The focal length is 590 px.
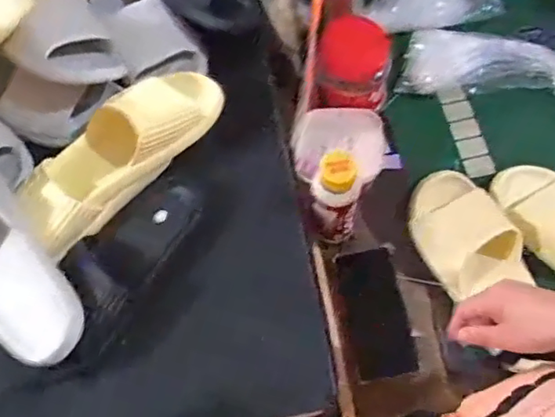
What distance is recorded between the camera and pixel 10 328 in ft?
1.961

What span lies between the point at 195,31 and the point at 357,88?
0.226 meters

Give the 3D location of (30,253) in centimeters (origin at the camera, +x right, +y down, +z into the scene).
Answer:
(-25.5, 4.6, 61.0)

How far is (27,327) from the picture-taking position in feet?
1.950

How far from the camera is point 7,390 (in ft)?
2.285

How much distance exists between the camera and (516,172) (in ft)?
2.607

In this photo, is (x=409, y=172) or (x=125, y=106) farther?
(x=409, y=172)

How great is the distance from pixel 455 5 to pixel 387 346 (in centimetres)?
52.7

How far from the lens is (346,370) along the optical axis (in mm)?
709

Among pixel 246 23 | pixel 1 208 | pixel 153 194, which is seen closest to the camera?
pixel 1 208

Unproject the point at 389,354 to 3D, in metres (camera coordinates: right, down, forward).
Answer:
(0.134, 0.176, 0.713)

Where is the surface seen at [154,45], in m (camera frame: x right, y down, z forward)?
(-0.158, -0.210, 0.766)

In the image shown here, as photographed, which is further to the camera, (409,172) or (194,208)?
(409,172)

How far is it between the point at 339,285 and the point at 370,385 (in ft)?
0.410

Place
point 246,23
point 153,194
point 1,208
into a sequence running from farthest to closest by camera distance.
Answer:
point 246,23 > point 153,194 > point 1,208

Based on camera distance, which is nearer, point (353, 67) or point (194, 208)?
point (194, 208)

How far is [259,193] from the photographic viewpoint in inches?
29.24

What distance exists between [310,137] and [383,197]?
4.99 inches

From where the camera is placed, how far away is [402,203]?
2.588 feet

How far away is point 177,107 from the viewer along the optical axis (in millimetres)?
687

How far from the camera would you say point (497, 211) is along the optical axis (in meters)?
0.754

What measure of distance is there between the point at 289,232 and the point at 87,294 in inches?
10.15

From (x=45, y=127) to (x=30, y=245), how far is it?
0.651ft
